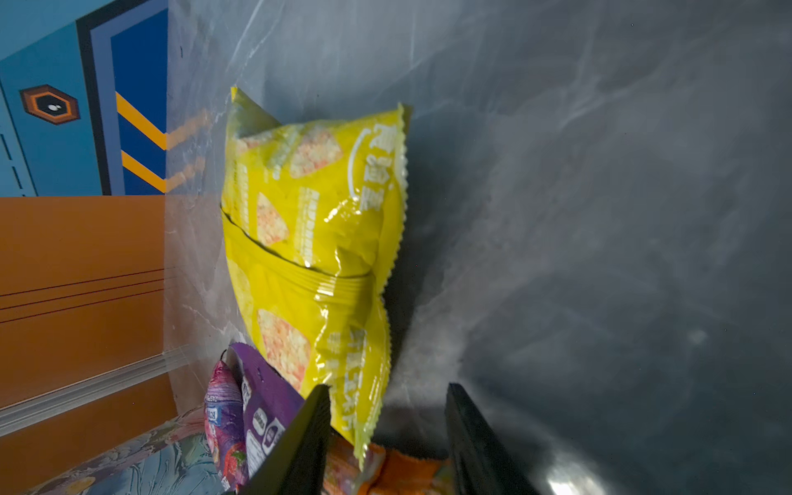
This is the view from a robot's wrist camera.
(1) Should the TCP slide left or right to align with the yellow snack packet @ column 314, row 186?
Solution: Left.
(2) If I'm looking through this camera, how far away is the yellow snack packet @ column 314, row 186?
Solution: 3.5 inches.
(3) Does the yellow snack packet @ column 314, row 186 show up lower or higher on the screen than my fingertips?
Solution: Higher.
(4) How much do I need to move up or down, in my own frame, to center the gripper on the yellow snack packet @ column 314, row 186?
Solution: Up by 2.4 inches.
